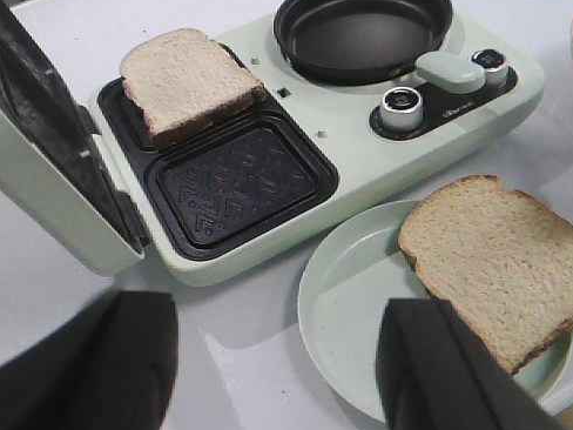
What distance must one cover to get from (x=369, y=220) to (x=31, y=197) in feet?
0.84

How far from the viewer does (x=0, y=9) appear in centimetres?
43.9

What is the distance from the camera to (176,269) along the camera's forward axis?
0.41m

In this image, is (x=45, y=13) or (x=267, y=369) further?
(x=45, y=13)

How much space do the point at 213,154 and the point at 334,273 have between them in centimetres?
14.1

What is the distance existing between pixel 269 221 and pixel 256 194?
3.2cm

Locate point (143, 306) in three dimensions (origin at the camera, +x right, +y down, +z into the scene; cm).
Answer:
(-2.7, 1.7, 10.9)

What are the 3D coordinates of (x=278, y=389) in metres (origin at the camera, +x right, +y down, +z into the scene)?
(-0.005, 0.121, 0.403)

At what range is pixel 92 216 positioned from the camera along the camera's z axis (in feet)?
1.06

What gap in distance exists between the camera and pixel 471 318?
39.2 cm

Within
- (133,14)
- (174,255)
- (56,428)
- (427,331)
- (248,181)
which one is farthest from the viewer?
(133,14)

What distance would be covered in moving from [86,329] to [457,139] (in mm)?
399

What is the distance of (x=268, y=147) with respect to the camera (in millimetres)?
475

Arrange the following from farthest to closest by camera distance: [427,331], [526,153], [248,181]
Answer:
[526,153] → [248,181] → [427,331]

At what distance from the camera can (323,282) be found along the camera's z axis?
43.9cm

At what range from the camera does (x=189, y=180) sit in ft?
1.52

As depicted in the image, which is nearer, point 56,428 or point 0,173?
point 56,428

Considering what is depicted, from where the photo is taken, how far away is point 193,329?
17.40 inches

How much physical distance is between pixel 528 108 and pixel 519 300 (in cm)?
17.2

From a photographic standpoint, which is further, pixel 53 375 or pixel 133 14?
pixel 133 14

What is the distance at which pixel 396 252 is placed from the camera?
1.483ft

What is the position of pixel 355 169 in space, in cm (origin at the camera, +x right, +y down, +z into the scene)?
(5.3, -3.5, 44.0)

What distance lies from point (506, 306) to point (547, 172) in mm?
157
